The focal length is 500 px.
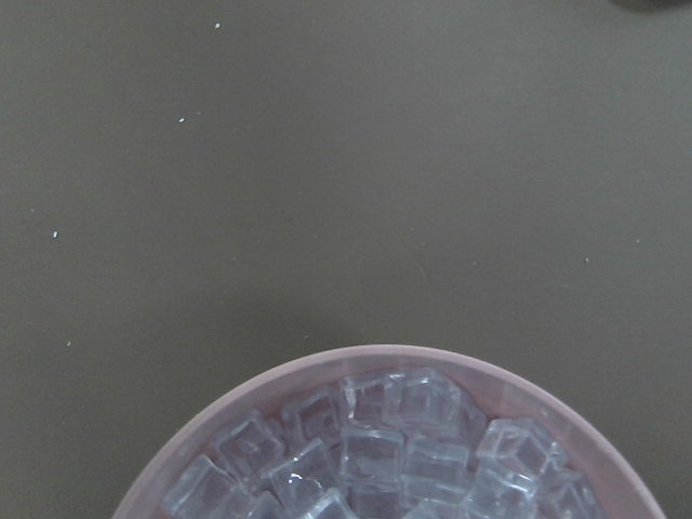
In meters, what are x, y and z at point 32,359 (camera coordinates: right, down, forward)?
(-0.163, 0.051, 0.261)

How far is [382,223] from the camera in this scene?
0.28 m

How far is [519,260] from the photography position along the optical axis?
28.0 cm

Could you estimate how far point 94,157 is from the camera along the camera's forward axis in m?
0.28

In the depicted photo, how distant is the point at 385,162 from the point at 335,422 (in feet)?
0.50

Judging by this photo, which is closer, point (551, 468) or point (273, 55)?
point (551, 468)

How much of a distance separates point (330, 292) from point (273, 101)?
0.387ft

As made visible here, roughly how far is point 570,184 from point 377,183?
0.365ft

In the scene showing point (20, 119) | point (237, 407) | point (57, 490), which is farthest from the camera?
point (20, 119)

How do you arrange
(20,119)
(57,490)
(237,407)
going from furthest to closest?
(20,119) > (57,490) > (237,407)

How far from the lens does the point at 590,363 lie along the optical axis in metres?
0.27

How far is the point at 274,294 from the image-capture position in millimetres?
272

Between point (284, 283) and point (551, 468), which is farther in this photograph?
point (284, 283)

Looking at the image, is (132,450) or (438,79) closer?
(132,450)

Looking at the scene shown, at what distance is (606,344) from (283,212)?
0.624ft

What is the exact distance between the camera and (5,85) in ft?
0.95

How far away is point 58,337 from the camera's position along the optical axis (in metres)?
0.26

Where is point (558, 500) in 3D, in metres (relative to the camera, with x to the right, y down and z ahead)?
(0.079, 0.088, 0.187)

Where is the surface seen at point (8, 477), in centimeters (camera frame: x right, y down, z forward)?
(-16.9, 10.7, 25.0)

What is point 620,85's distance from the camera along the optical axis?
0.30 m

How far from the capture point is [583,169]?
0.958ft

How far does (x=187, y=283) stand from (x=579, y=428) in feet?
0.72

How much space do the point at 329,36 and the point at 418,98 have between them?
6.7 cm
